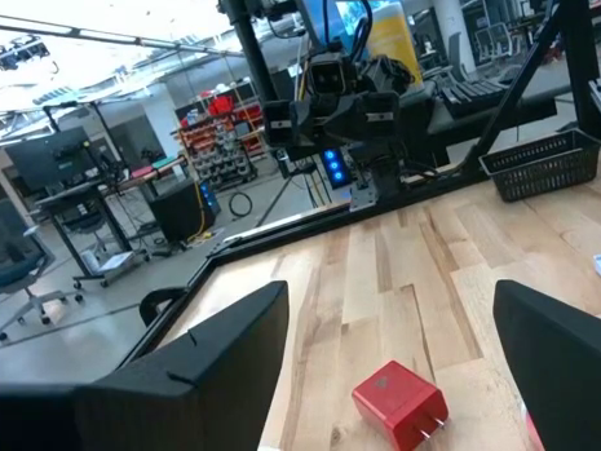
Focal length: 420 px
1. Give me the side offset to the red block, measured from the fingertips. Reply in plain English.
Centering the tool tip on the red block calls for a sideways translation of 19 millimeters to the right.
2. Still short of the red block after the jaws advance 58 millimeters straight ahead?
yes
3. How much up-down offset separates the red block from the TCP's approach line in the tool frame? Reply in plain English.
Looking through the wrist camera, the vertical separation between the gripper's forward line and the red block is 159 millimeters down.
